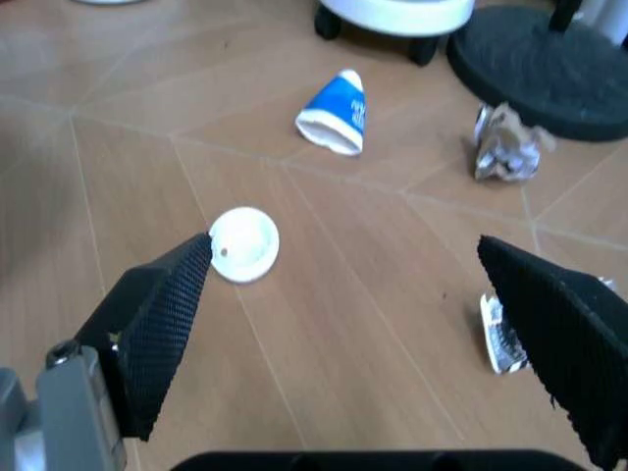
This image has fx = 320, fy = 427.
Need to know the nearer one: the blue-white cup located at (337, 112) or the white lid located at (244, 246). The white lid
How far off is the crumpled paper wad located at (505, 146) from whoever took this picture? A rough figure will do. About 49 cm
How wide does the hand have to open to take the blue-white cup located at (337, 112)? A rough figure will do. About 12 cm
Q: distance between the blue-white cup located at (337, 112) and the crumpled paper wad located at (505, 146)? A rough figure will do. About 27 cm
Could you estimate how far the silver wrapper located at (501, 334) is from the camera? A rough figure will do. About 37 cm
